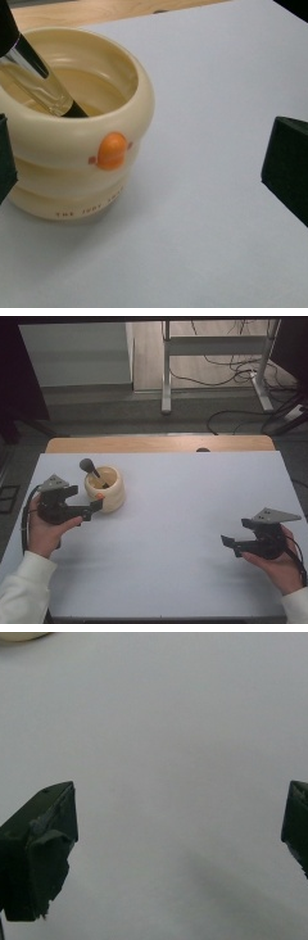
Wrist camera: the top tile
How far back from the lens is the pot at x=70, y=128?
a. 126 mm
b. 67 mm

a.

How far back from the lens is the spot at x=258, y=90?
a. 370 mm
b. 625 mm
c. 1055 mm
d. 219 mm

a.

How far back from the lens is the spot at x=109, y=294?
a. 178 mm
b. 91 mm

a.

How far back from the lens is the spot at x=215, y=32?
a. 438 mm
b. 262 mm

a.

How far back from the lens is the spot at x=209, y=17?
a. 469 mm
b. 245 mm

a.

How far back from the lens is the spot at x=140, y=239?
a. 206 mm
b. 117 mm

a.

